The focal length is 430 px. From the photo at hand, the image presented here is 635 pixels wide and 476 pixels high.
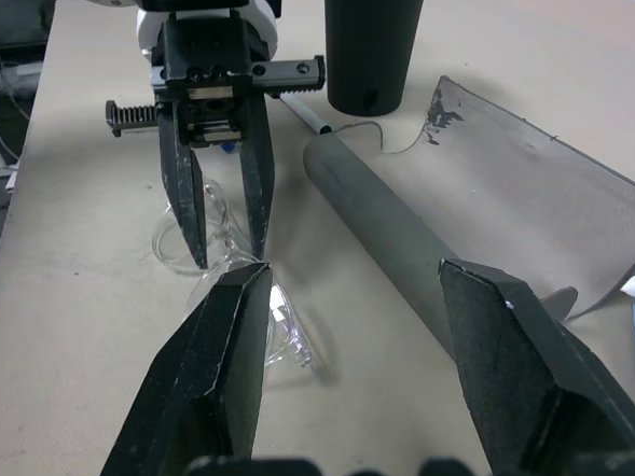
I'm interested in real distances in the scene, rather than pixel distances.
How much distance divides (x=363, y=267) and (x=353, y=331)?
37 mm

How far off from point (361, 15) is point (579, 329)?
0.217m

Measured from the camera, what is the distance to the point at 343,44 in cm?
28.8

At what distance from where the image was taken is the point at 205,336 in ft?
0.227

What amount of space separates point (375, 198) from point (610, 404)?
0.146m

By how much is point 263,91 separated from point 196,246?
0.076m

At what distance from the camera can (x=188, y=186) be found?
0.600ft

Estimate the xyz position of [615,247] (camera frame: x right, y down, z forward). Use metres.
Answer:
(0.132, 0.004, 0.191)

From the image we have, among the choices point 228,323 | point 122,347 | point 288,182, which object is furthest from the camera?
point 288,182

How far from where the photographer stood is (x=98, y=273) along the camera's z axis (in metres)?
0.199

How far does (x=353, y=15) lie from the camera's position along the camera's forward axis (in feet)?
0.890

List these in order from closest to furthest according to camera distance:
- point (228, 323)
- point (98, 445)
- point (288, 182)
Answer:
point (228, 323) < point (98, 445) < point (288, 182)

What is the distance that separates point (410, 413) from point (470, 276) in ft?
0.285

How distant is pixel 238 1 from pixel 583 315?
0.638 ft

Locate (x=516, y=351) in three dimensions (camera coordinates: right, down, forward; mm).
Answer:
(32, 18, 69)

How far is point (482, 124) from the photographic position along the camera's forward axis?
0.239 metres

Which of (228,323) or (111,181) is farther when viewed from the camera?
(111,181)

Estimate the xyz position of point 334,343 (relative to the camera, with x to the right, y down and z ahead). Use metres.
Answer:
(0.007, 0.043, 0.175)

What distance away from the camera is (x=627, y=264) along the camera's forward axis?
0.610 ft

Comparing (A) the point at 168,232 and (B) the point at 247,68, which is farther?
(A) the point at 168,232

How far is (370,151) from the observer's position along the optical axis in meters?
0.275

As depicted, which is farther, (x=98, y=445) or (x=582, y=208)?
(x=582, y=208)

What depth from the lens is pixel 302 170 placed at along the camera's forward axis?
10.30 inches
